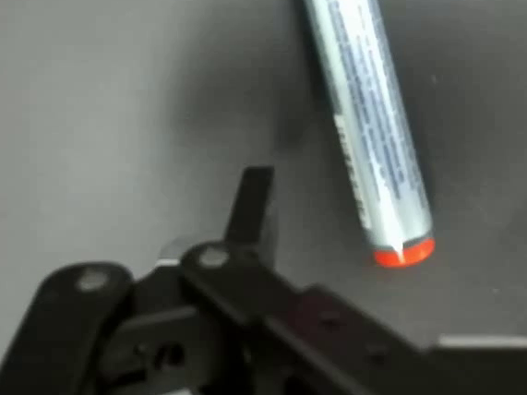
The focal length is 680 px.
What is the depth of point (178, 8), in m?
0.18
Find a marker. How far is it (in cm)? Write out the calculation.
Location: (351, 73)
Opposite edges: (312, 26), (377, 9)
Apparent size = √((377 - 312)² + (26 - 9)²) = 67 px
Actual size ≈ 1.7 cm
Depth = focal length · actual size / apparent size = 680 · 1.7 / 67 = 17.3 cm
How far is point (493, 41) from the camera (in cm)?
18.7
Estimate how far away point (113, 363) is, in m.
0.10
